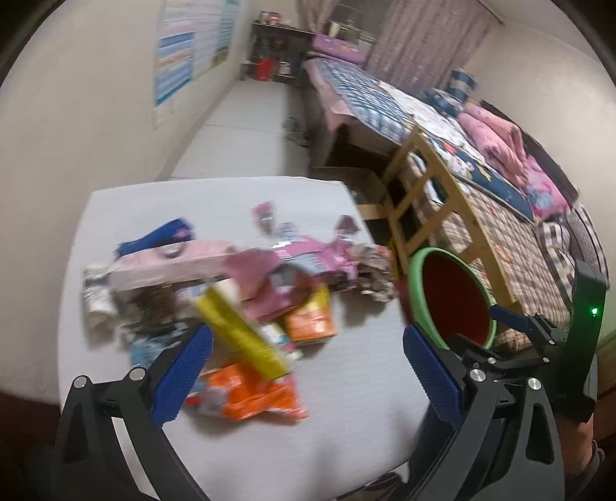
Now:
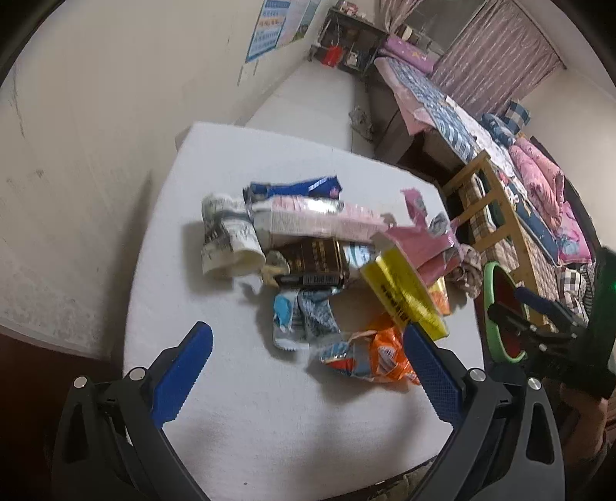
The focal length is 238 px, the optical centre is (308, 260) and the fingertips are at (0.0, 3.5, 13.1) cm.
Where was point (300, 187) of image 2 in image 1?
[145, 240]
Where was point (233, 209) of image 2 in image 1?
[94, 277]
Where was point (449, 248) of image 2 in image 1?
[280, 268]
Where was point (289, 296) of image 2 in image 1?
[141, 343]
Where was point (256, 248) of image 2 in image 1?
[102, 308]
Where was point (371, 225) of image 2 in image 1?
[210, 260]
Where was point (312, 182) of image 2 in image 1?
[155, 232]
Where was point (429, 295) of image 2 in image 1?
[262, 326]
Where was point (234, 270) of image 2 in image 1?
[107, 325]
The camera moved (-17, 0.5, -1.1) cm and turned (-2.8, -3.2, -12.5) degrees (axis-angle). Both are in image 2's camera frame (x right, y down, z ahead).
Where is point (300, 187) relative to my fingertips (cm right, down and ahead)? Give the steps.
Same point in image 1: (145, 240)
Lens distortion: too large to triangulate
Depth ≈ 26.7 cm
Right of the camera ≈ -1.0 cm
Down from the camera ≈ -8.5 cm
Offset = (right, down, depth) - fingertips = (-1.0, -8.5, 26.7) - (0.0, 3.5, 13.1) = (-1.0, -12.0, 13.6) cm
Between the fingers? no
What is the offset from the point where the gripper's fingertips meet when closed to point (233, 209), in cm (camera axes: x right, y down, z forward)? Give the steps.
Same point in image 1: (94, 277)
Lens distortion: too large to triangulate
Depth ≈ 22.0 cm
Right of the camera ≈ -7.3 cm
Down from the camera ≈ -4.9 cm
Offset = (right, down, depth) - fingertips = (-7.3, -4.9, 22.0) - (0.0, 3.5, 13.1) = (-7.3, -8.4, 8.9) cm
Between the fingers? no
